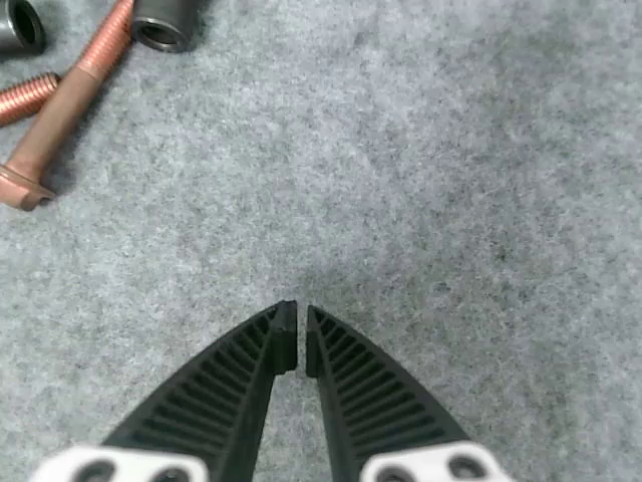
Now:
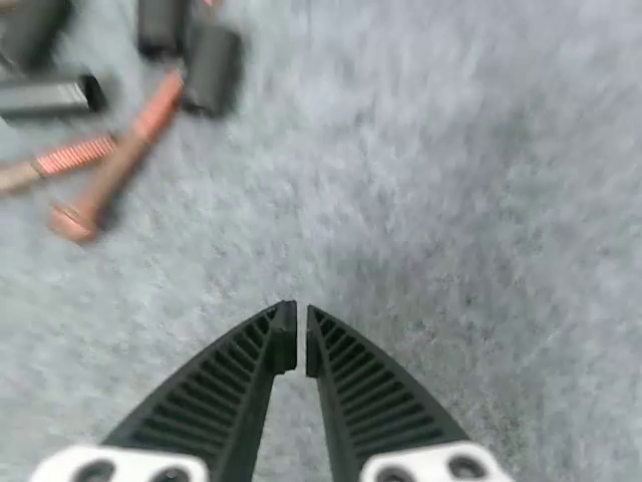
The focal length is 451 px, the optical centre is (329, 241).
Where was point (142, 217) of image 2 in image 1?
[99, 172]
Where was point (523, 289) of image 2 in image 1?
[567, 240]
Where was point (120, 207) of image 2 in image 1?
[72, 161]
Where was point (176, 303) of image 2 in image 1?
[146, 274]
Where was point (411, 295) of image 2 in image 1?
[430, 253]
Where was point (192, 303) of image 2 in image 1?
[165, 274]
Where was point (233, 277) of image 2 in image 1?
[213, 240]
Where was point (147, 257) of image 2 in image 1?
[109, 220]
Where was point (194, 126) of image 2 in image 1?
[155, 58]
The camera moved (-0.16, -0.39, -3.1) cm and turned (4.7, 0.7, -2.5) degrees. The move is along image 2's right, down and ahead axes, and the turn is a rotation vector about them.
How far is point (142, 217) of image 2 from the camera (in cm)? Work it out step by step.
Match in image 1: (99, 172)
Lens distortion: small
Corrected for the turn = (99, 172) rotated by (-4.7, -0.7, 2.5) degrees = (97, 199)
Shift in x = 97 - 142 = -45 px
Pixels from centre = 97 - 329 = -232 px
Depth = (focal length * move right - pixels from centre * move ahead) / shift = (451 * (-0.16) - (-232) * (-3.1)) / (-45) = (-72.16 - 719.2) / (-45) = -791.36 / (-45) = 17.6 cm
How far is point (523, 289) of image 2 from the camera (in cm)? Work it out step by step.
Match in image 1: (567, 240)
Lens distortion: small
Corrected for the turn = (567, 240) rotated by (-4.7, -0.7, 2.5) degrees = (560, 287)
Shift in x = 560 - 523 = 37 px
Pixels from centre = 560 - 329 = 231 px
Depth = (focal length * move right - pixels from centre * move ahead) / shift = (451 * (-0.16) - 231 * (-3.1)) / 37 = (-72.16 - (-716.1)) / 37 = 643.94 / 37 = 17.4 cm
